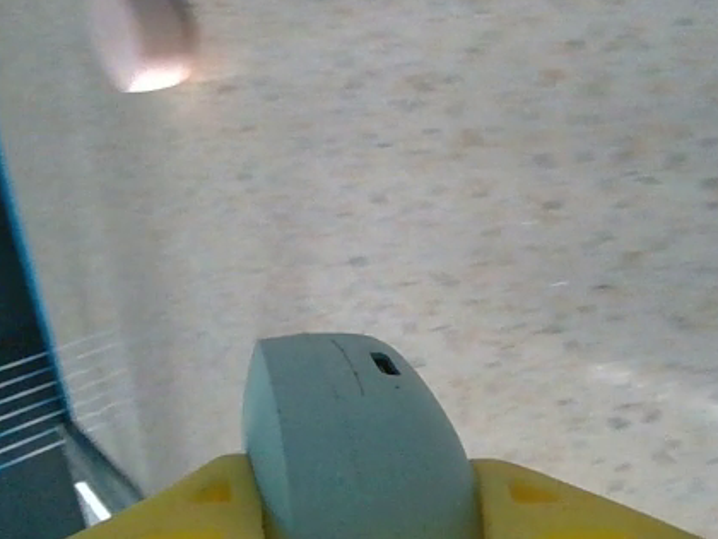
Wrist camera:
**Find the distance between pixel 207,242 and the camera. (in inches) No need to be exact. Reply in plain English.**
Pixel 207,242 appears at a camera distance of 12in.

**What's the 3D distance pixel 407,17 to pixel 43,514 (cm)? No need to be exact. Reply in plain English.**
Pixel 407,17 and pixel 43,514 sit about 80cm from each other.

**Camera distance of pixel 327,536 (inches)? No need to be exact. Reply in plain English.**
Looking through the camera, pixel 327,536 is about 3in away.

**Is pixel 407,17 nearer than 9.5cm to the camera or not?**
no

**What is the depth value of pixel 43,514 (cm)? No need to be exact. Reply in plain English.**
In this image, the depth of pixel 43,514 is roughly 79cm.

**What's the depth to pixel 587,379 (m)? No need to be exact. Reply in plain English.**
The estimated depth of pixel 587,379 from the camera is 0.16m.

